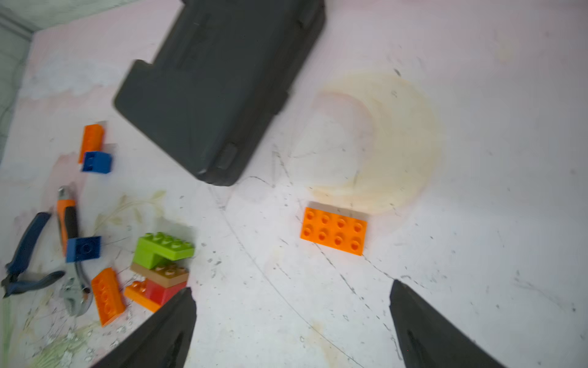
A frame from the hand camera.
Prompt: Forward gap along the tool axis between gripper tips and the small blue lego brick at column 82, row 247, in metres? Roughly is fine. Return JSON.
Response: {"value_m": 0.17}

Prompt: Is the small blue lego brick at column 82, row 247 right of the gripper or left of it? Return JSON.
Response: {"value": "left"}

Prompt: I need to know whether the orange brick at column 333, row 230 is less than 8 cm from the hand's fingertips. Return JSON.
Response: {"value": false}

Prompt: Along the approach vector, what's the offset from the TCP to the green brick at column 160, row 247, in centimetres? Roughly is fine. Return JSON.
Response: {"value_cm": 12}

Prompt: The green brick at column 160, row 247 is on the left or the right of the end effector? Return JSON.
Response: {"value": "left"}

